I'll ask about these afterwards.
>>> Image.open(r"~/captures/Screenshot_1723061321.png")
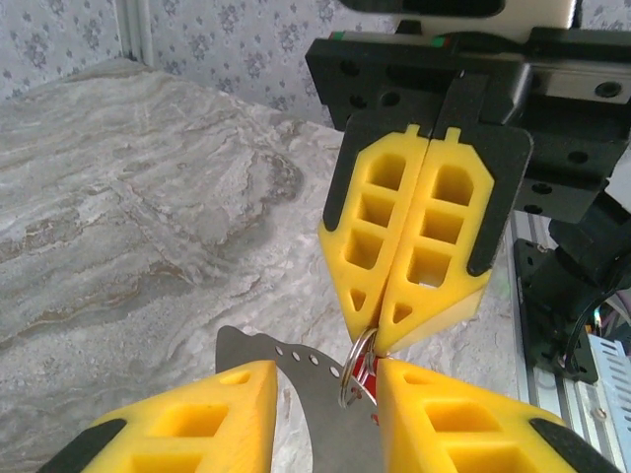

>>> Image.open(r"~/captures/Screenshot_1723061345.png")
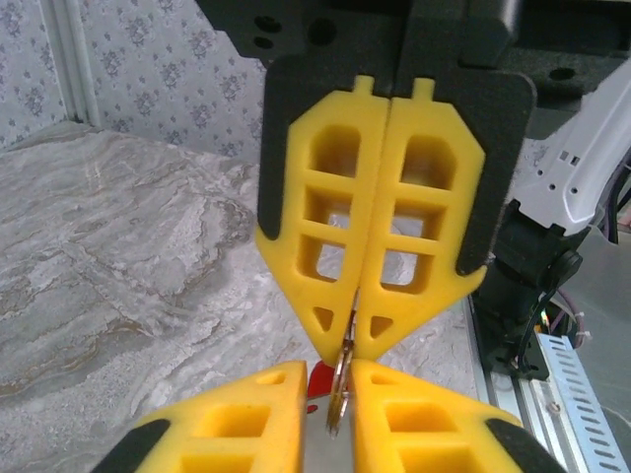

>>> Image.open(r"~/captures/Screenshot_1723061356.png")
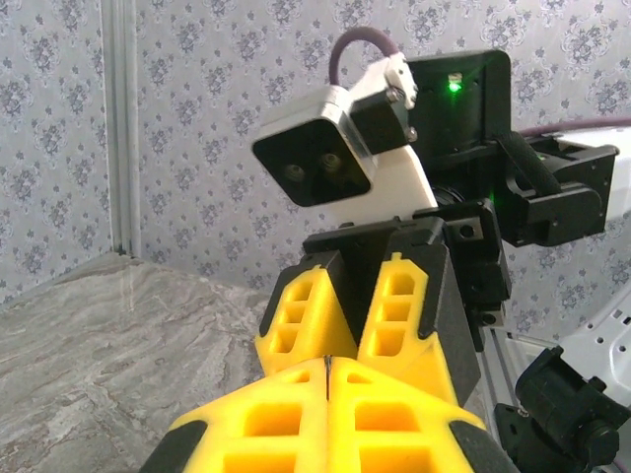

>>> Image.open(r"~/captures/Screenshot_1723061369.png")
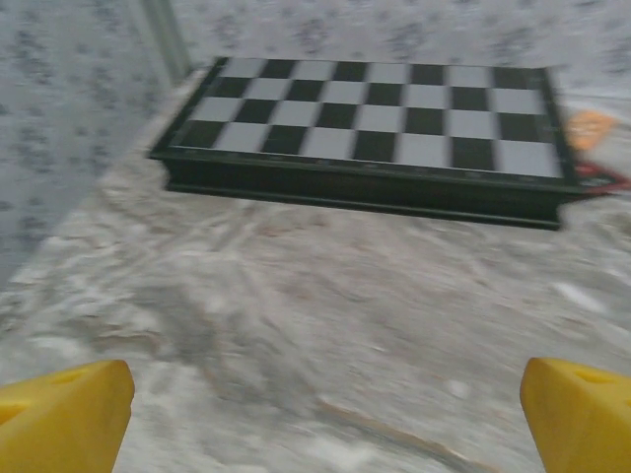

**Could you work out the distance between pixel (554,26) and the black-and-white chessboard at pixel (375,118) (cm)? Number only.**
23.2

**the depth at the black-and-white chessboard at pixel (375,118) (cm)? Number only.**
35.3

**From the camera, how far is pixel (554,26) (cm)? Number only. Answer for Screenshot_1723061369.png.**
40.2

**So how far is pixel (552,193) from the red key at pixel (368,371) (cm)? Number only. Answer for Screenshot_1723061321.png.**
9.2

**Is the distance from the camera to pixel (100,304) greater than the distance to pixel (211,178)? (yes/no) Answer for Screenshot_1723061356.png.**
no

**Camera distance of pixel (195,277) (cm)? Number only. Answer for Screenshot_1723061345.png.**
44.7

